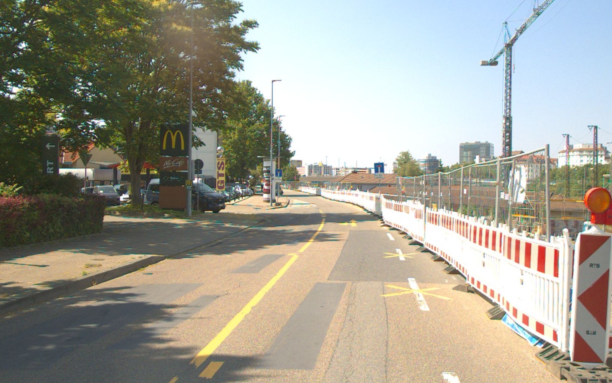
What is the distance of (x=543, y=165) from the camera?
24.6ft

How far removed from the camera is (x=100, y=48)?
78.7ft

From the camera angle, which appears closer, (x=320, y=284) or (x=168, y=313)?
(x=168, y=313)

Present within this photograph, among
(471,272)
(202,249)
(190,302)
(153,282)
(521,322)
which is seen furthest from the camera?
(202,249)

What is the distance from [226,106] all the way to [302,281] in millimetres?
24083

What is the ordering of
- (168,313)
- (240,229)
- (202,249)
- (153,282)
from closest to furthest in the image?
(168,313) < (153,282) < (202,249) < (240,229)

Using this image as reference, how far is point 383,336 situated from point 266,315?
1.76m

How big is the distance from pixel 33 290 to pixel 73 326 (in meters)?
2.24

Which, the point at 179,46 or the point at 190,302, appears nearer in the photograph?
the point at 190,302

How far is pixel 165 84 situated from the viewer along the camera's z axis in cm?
3323

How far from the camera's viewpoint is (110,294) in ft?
32.2

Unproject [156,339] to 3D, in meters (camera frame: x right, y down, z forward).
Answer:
(-1.58, 1.49, 6.88)

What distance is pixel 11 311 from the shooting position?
8.38 meters

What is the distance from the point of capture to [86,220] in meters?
18.9

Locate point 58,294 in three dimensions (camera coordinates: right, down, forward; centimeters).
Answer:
(-367, 145, 966)

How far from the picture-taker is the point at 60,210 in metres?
17.0

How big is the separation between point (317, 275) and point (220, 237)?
1044 centimetres

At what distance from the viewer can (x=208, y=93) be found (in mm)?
35299

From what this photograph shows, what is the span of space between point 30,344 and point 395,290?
524 cm

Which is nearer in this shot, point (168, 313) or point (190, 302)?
point (168, 313)

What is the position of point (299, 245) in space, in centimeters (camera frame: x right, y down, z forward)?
(-18, 144, 1800)

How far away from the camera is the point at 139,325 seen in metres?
7.43

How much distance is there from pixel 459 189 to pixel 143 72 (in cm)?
2255
